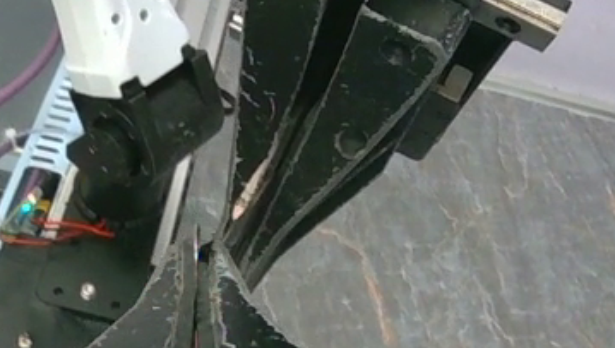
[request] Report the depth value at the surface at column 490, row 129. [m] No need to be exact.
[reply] 0.71 metres
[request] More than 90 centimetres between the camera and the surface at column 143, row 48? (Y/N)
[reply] N
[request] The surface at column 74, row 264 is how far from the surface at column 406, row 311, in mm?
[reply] 245 millimetres
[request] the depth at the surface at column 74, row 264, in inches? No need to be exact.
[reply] 20 inches
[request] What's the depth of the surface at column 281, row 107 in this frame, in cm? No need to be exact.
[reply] 19 centimetres
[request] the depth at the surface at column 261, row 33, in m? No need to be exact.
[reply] 0.18 metres
